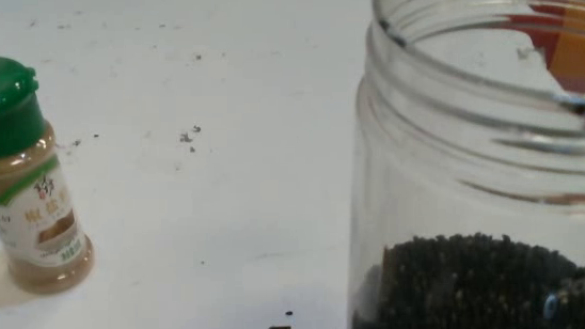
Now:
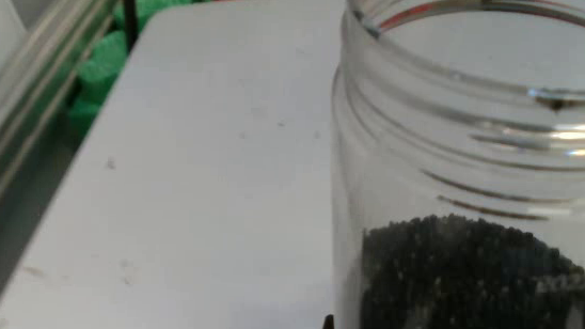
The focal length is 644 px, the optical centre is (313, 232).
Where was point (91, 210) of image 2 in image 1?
out of view
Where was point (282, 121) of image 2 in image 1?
out of view
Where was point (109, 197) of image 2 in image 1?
out of view
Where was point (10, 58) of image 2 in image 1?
out of view
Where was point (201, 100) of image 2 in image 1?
out of view
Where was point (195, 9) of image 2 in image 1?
out of view
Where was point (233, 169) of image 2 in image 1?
out of view
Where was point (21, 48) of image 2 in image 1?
out of view
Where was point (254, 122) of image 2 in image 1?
out of view
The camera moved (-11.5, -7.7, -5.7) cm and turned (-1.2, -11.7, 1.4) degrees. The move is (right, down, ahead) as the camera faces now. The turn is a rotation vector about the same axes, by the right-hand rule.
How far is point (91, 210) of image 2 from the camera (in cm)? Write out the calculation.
Match in image 1: out of view, so can't triangulate
Depth by eye ≈ 55.2 cm
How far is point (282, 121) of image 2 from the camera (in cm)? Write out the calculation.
Match in image 1: out of view, so can't triangulate
Depth by eye ≈ 59.9 cm
